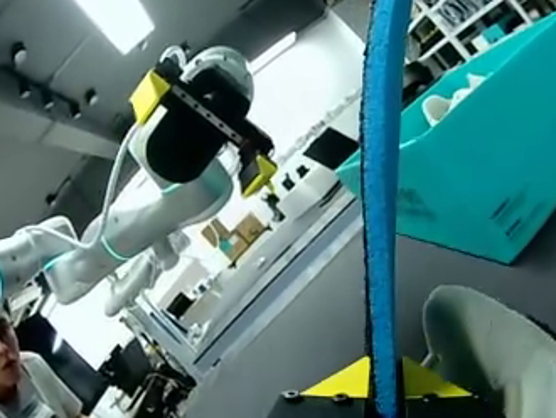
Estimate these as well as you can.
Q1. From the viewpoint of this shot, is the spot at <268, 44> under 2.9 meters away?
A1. No.

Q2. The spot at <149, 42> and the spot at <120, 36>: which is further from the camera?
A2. In this photo, of the spot at <149, 42> and the spot at <120, 36>, the more distant one is the spot at <149, 42>.

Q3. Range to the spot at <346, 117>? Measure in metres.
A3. Along the camera's viewing axis, the spot at <346, 117> is 4.36 meters out.

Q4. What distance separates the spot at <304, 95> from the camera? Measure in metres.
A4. The depth of the spot at <304, 95> is 4.65 meters.

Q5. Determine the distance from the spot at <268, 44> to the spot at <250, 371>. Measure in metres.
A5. The direct distance between the spot at <268, 44> and the spot at <250, 371> works out to 4.78 meters.

